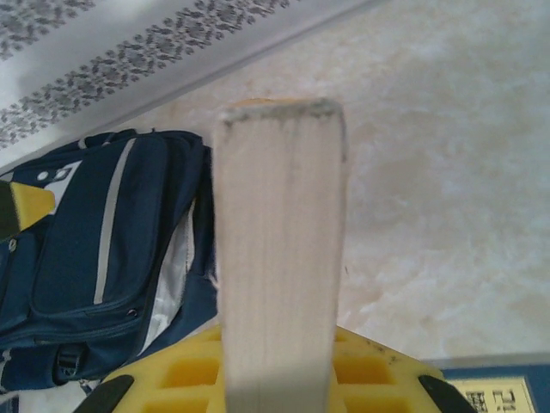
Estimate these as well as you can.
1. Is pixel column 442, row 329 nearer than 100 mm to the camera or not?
no
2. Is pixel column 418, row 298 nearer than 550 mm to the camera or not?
yes
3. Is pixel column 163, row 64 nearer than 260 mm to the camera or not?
no
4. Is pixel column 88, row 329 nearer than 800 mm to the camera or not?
yes
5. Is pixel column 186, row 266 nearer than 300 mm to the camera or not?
no
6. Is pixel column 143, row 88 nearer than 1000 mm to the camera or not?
yes
